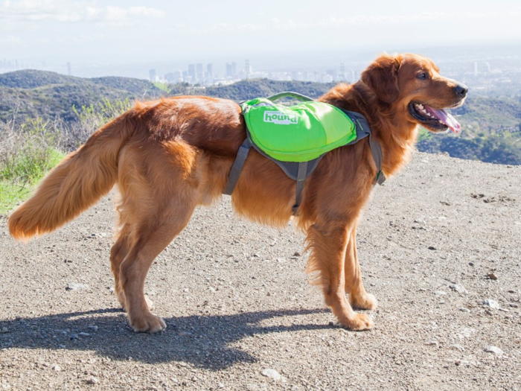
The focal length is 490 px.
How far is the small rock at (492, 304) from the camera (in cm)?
425.4
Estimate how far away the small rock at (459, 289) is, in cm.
456.2
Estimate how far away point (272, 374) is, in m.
3.152
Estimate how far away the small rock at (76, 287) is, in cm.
448.4
